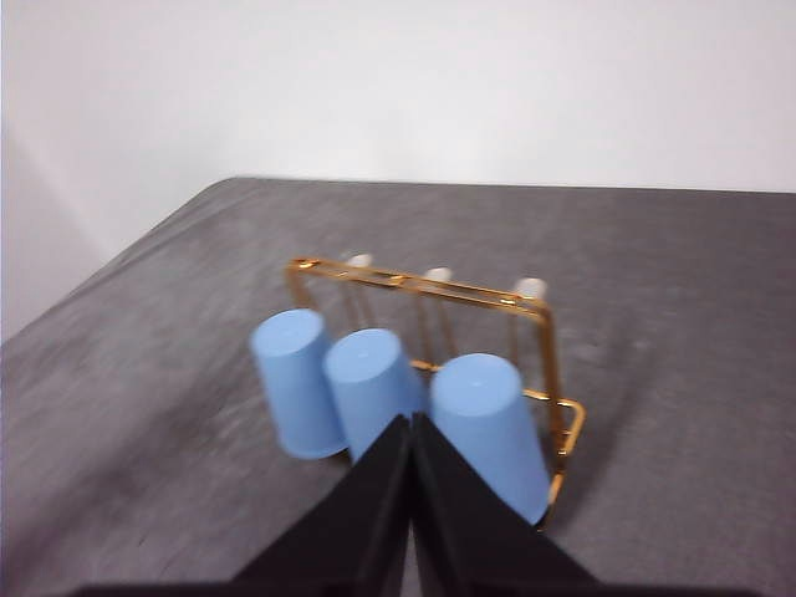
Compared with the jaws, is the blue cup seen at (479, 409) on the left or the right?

Right, that's it.

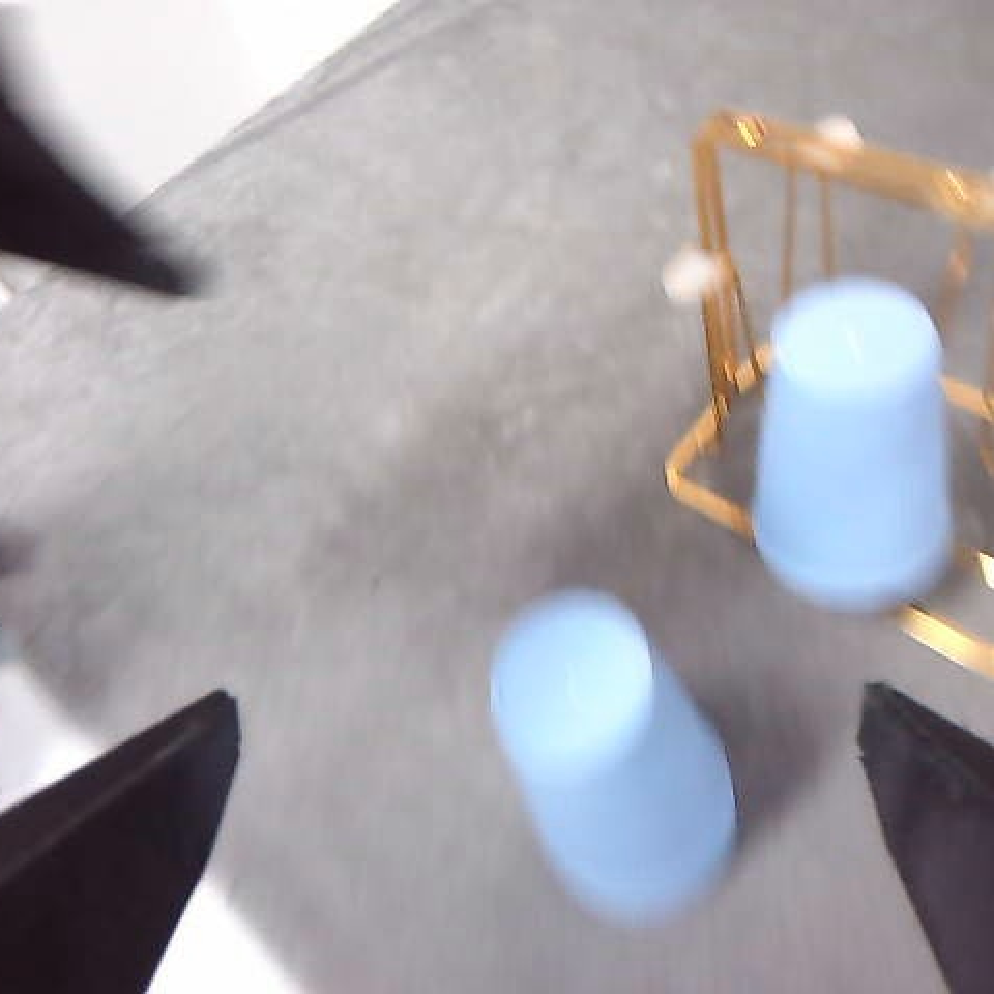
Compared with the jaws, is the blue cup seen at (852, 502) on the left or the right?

Right, that's it.

